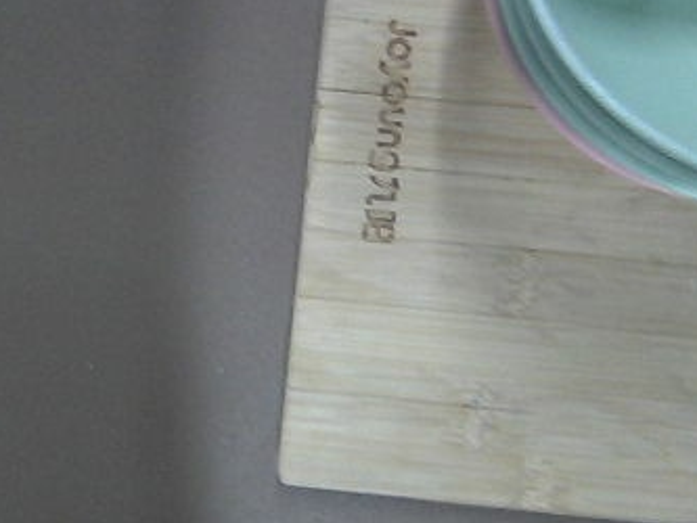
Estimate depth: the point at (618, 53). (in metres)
0.241 m
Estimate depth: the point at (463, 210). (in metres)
0.313 m
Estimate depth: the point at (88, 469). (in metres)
0.337 m
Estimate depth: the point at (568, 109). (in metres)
0.231 m
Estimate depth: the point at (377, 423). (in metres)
0.323 m
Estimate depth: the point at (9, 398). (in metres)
0.331 m
